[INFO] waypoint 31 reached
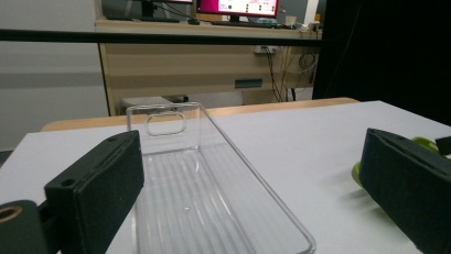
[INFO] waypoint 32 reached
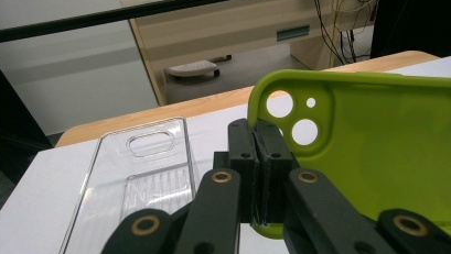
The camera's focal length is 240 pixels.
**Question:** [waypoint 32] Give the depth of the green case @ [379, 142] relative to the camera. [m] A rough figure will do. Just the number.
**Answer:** 0.1

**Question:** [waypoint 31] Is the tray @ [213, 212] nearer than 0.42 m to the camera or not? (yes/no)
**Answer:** yes

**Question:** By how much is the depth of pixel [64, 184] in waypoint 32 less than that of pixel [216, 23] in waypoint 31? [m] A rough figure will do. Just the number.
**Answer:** 1.4

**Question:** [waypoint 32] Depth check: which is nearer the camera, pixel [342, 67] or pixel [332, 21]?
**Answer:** pixel [342, 67]

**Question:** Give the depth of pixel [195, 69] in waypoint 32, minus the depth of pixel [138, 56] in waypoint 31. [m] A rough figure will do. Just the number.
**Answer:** 0.5

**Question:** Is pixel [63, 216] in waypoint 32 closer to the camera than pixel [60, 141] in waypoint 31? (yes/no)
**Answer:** yes

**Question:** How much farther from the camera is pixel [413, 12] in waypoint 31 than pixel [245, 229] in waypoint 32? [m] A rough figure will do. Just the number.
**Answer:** 0.9

